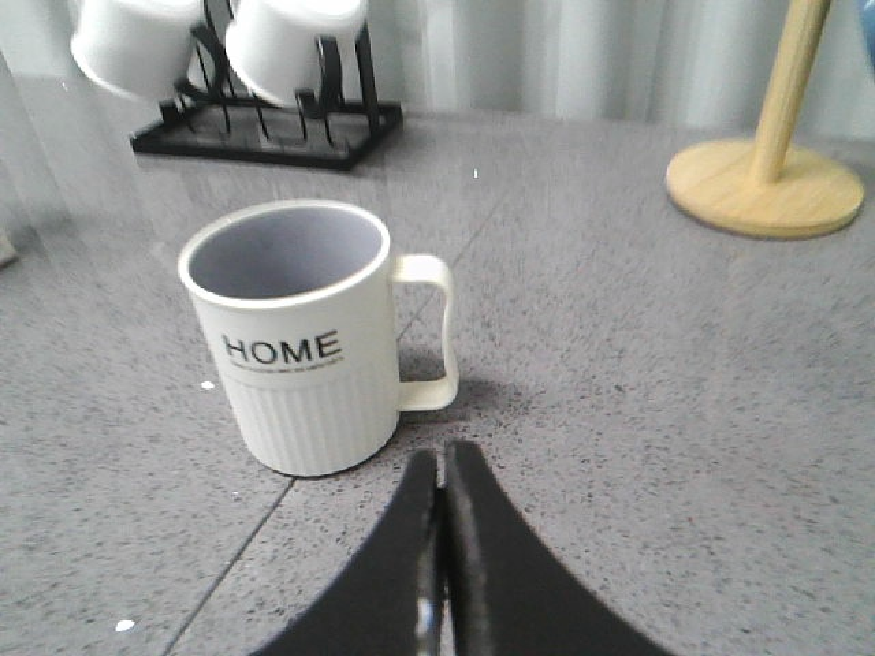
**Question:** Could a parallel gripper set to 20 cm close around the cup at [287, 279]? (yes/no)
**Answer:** Yes

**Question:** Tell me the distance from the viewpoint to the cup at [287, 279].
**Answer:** 30 cm

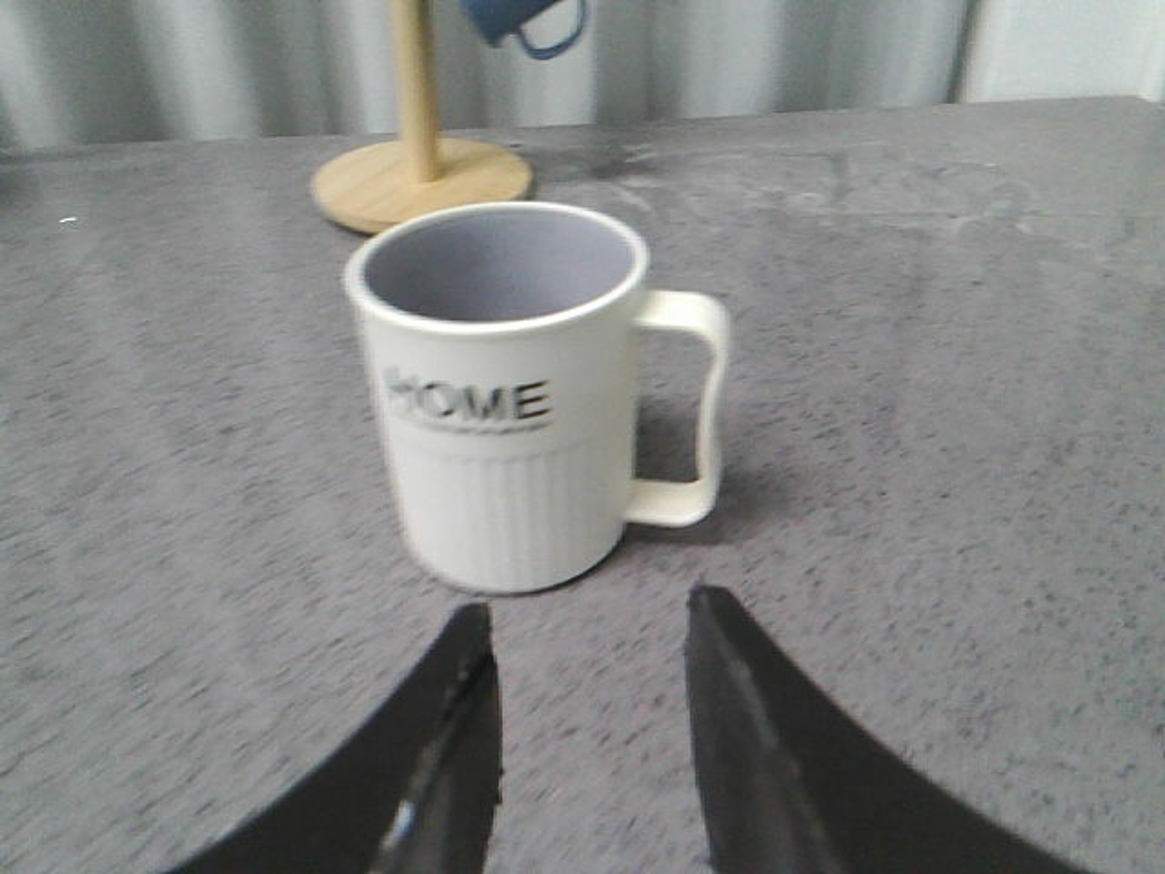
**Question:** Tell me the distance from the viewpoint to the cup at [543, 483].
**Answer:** 26 cm

